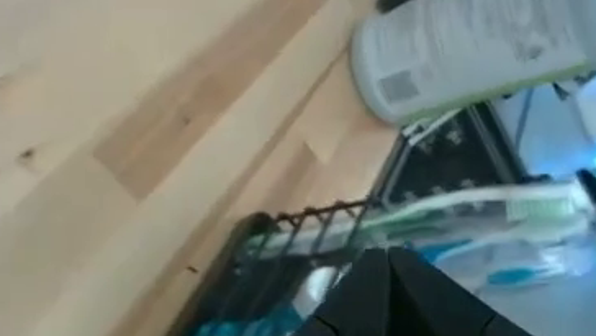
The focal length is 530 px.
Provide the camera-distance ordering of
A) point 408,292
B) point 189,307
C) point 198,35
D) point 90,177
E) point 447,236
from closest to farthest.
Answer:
point 408,292 → point 447,236 → point 90,177 → point 189,307 → point 198,35

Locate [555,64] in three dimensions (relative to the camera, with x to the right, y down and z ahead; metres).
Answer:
(0.190, -0.076, 0.375)

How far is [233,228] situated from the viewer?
337mm

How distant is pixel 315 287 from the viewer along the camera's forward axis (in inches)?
9.71

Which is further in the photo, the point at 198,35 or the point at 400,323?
the point at 198,35

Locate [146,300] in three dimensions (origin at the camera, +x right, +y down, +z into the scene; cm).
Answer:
(-7.9, 7.0, 28.6)

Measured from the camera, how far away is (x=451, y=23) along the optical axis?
1.319 feet

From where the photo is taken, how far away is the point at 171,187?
1.023ft

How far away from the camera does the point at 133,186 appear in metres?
0.294

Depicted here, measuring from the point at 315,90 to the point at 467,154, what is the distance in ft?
0.926

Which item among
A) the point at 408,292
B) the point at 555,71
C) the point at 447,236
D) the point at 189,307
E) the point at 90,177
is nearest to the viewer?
the point at 408,292

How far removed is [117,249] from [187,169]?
0.064 meters

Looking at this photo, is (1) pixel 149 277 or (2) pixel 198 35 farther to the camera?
(2) pixel 198 35

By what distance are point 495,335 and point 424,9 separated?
39.4 cm

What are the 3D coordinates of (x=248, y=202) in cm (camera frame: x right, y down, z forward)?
(-3.2, 2.2, 35.1)

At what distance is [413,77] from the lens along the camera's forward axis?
1.421ft

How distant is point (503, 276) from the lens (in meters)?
0.215

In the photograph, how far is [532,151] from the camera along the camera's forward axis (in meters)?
3.170

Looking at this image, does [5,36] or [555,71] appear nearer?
[5,36]

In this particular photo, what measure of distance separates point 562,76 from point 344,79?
6.92 inches

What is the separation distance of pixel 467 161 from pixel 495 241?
0.416 m

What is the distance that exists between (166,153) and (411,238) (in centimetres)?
14.9

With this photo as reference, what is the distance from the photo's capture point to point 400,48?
0.433 m
